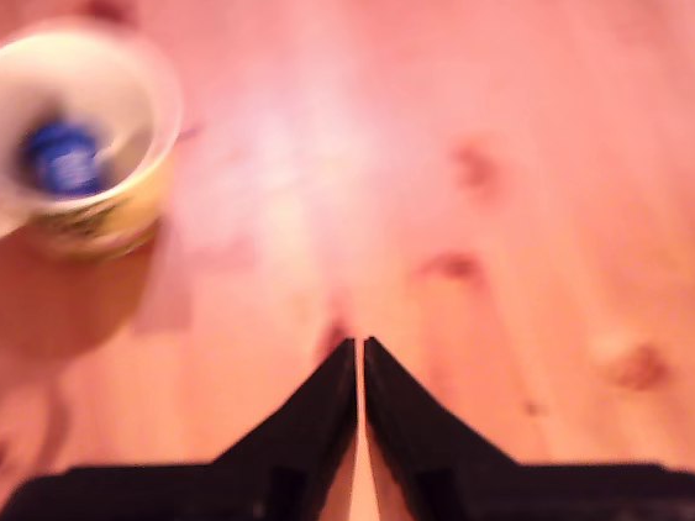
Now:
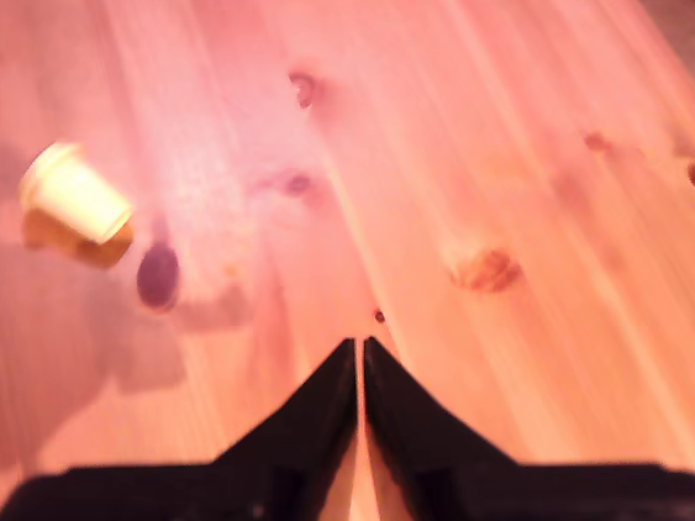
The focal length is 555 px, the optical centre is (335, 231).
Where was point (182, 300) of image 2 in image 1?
hidden
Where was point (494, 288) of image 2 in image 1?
[640, 385]
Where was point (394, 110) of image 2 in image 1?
[544, 196]
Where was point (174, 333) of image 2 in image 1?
hidden
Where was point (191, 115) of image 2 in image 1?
[359, 197]
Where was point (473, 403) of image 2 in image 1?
hidden
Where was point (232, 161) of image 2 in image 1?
[395, 243]
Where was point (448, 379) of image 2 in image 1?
hidden
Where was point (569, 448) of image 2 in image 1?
out of view
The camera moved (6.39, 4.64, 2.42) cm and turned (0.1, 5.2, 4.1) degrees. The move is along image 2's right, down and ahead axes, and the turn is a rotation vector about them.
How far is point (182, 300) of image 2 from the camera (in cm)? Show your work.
Match in image 1: hidden, so can't triangulate
Depth: about 27.3 cm
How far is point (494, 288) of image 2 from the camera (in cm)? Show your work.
Match in image 1: (640, 385)
Lens distortion: small
With the camera's turn undone = (640, 385) rotated by (-0.1, -5.2, -4.1) degrees = (587, 360)
Shift in x = 587 - 494 = 93 px
Pixels from centre = 587 - 335 = 252 px
Depth = (focal length * move right - pixels from centre * move ahead) / shift = (555 * 6.39 - 252 * 2.42) / 93 = (3546.45 - 609.84) / 93 = 2936.61 / 93 = 31.6 cm
